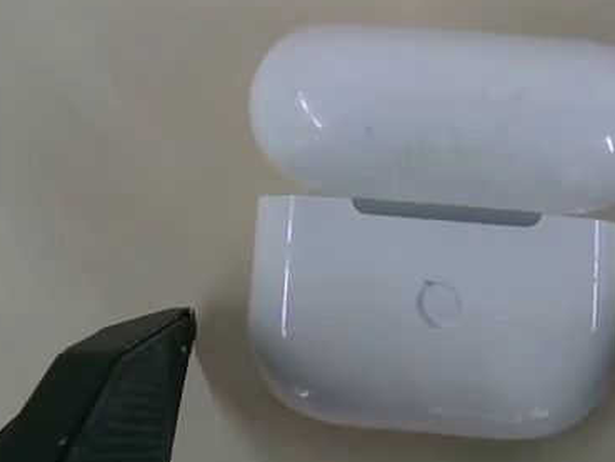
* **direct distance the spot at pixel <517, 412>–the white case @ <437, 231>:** 3 cm
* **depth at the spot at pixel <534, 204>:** 8 cm
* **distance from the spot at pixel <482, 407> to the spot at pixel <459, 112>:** 4 cm
